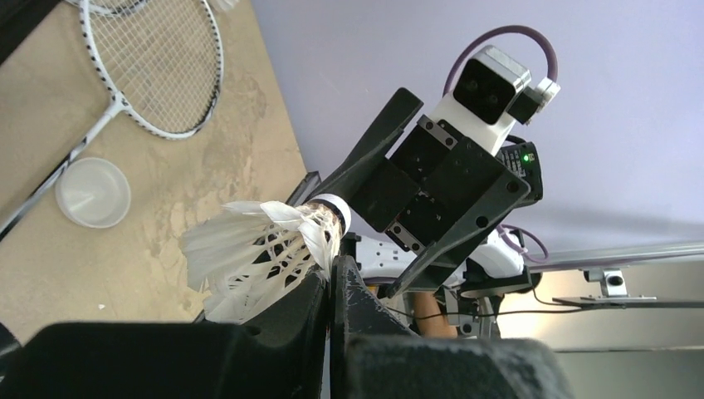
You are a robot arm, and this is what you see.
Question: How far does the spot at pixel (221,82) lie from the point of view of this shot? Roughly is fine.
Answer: Looks like 539 millimetres.

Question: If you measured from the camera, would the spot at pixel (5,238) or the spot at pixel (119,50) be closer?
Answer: That's the spot at pixel (5,238).

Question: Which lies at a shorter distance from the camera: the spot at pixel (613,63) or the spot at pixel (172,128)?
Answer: The spot at pixel (172,128) is nearer the lens.

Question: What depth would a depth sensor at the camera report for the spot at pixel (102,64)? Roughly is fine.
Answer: Somewhere near 339 millimetres.

